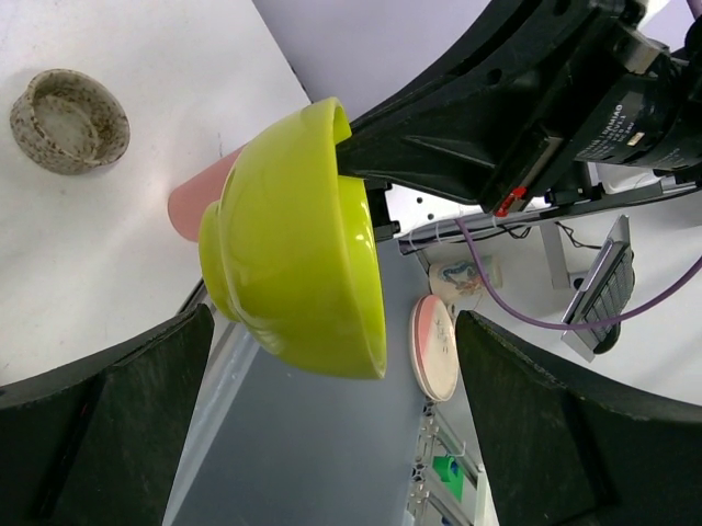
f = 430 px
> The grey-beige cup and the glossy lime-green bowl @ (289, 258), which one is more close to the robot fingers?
glossy lime-green bowl
